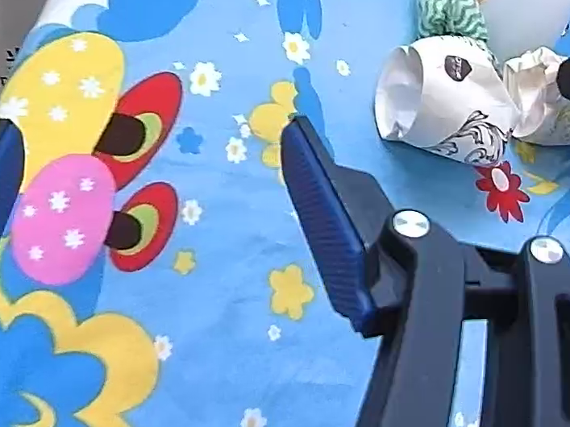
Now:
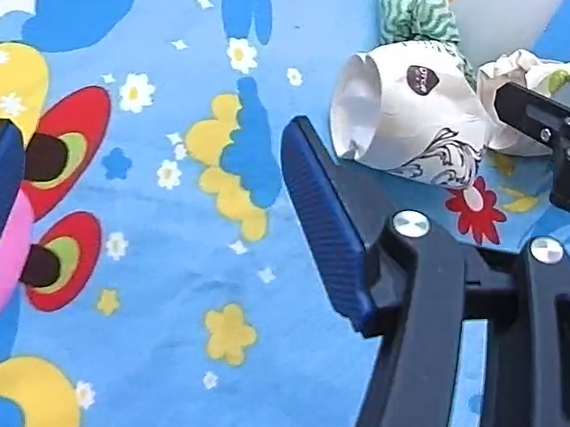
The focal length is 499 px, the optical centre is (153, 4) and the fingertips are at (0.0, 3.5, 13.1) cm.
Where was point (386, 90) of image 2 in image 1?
[427, 75]
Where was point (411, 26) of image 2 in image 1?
[445, 25]
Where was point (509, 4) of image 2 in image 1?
[531, 7]
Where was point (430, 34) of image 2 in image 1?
[463, 32]
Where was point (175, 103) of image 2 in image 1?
[239, 89]
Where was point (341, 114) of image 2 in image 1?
[385, 99]
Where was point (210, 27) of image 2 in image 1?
[267, 23]
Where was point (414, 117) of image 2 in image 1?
[451, 100]
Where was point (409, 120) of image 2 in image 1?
[446, 103]
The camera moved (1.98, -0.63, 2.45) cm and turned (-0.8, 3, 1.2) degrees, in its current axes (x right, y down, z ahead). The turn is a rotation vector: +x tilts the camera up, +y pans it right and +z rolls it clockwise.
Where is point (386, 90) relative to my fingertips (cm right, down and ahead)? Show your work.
In image 1: (427, 75)
Lens distortion: noticeable, but triangulation still works here
Corrected for the turn = (427, 75) rotated by (0.8, -3, -1.2) degrees = (395, 61)
Shift in y = 61 − 90 = -29 px
Pixels from centre = 61 − 4 = 57 px
Depth = (focal length × move down − pixels from centre × move ahead) / shift = (499 × (-0.63) − 57 × 2.45) / (-29) = (-314.37 − 139.65) / (-29) = -454.02 / (-29) = 15.7 cm
Right of the camera ≈ 8.1 cm
Down from the camera ≈ 3.0 cm
Offset = (right, down, depth) − fingertips = (8.1, 3.0, 15.7) − (0.0, 3.5, 13.1) = (8.1, -0.5, 2.6) cm
Between the fingers? no
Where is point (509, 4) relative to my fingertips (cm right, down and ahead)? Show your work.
In image 1: (531, 7)
Lens distortion: too large to triangulate
Depth by eye ≈ 19.9 cm
Right of the camera ≈ 17.5 cm
Down from the camera ≈ 0.0 cm
Offset = (right, down, depth) − fingertips = (17.5, 0.0, 19.9) − (0.0, 3.5, 13.1) = (17.5, -3.5, 6.8) cm
Between the fingers? no
